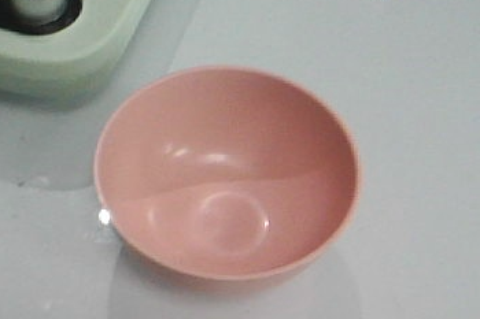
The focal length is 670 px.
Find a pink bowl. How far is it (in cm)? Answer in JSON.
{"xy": [228, 167], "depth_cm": 39.6}
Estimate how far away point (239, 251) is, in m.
0.368
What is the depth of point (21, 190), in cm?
40.0
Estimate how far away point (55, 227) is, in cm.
38.8
